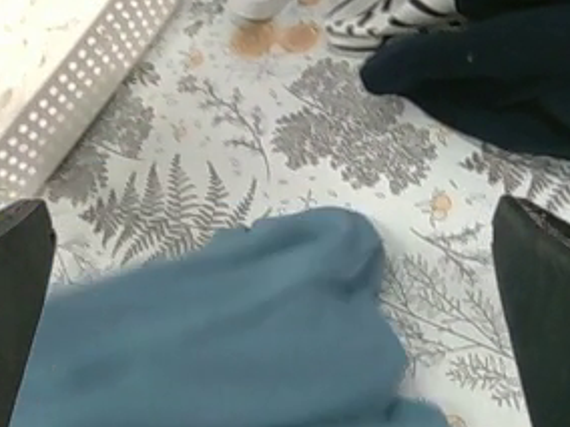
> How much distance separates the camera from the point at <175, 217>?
Relative to the camera, the point at <175, 217> sits at a depth of 22.1 inches.
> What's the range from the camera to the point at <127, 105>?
The point at <127, 105> appears at a camera distance of 24.7 inches.
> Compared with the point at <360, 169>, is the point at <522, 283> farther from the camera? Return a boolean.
False
